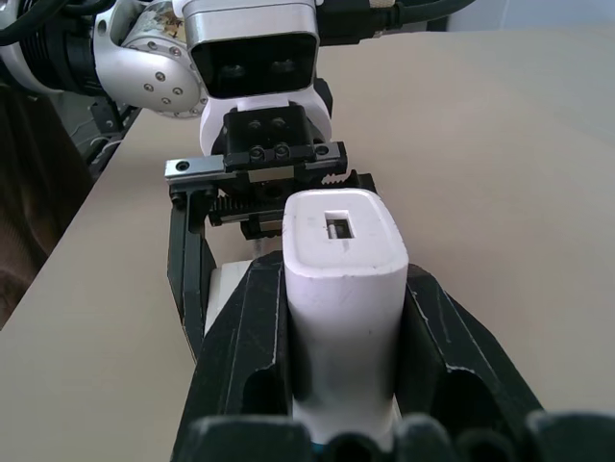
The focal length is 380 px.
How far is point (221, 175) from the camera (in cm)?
15.2
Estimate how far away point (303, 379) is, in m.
0.075
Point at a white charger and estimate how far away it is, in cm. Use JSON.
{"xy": [342, 244], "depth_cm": 7.2}
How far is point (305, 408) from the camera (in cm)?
7.9
